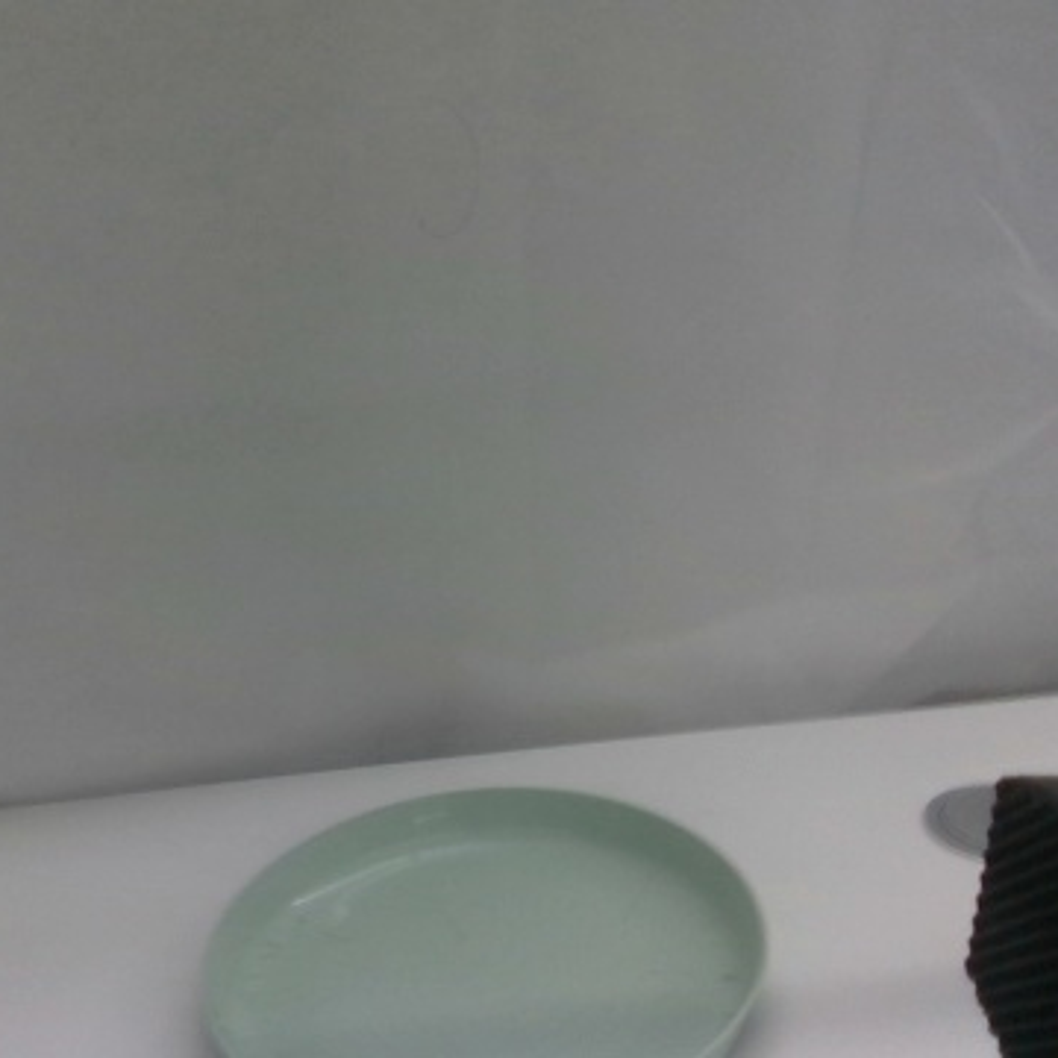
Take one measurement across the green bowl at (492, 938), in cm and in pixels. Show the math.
Actual size ≈ 18.5 cm
Edges: (218, 922), (762, 922)
Size in the image = 762 - 218 = 544 px
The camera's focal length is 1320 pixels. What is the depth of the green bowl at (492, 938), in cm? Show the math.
Depth = focal length × actual size / size in the image = 1320 × 18.5 / 544 = 44.9 cm
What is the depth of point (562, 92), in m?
0.544
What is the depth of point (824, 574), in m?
0.625
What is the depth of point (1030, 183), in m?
0.578
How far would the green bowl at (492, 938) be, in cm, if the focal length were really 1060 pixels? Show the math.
Depth = focal length × actual size / size in the image = 1060 × 18.5 / 544 = 36.0 cm
